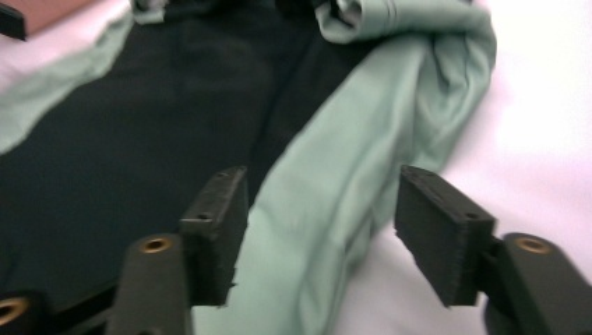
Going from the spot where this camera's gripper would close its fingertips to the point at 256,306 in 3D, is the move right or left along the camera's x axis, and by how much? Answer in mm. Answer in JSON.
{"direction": "left", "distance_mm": 24}

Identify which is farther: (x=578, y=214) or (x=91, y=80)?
(x=91, y=80)

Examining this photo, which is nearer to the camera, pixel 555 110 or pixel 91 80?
pixel 555 110

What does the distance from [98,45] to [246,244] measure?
0.858ft

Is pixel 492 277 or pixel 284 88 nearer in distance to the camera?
pixel 492 277

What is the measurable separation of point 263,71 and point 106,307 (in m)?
0.169

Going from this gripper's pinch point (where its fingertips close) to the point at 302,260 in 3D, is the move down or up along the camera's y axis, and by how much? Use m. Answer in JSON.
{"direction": "down", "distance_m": 0.026}

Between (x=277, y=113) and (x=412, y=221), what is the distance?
11.4 cm

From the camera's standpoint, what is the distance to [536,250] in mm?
62

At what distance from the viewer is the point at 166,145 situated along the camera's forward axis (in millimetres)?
184

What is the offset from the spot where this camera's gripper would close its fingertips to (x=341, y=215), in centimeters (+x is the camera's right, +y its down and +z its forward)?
(0.7, 1.0, -1.0)

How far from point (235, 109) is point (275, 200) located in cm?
8.7

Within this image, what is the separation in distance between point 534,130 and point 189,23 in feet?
0.826

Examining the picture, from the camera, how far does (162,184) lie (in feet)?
0.544

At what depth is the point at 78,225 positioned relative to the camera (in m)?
0.160

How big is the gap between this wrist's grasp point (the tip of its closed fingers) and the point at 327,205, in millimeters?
8

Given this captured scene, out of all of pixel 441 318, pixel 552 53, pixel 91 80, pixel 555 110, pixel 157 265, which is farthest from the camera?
pixel 91 80

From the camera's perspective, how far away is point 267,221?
11.6cm

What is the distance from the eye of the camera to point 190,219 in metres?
0.069

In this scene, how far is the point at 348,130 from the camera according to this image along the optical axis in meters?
0.145

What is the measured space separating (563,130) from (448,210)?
0.388ft

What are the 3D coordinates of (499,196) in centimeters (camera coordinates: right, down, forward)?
(8.7, 1.2, 12.8)

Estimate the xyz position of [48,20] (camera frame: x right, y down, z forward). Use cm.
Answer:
(-29.2, -17.4, 35.6)

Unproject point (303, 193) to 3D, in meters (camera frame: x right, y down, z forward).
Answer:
(0.003, 0.010, 0.120)

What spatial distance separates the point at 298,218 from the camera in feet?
0.371

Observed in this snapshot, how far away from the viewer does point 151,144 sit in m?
0.187

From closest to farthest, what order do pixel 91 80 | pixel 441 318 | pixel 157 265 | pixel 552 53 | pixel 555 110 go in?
pixel 157 265 < pixel 441 318 < pixel 555 110 < pixel 552 53 < pixel 91 80
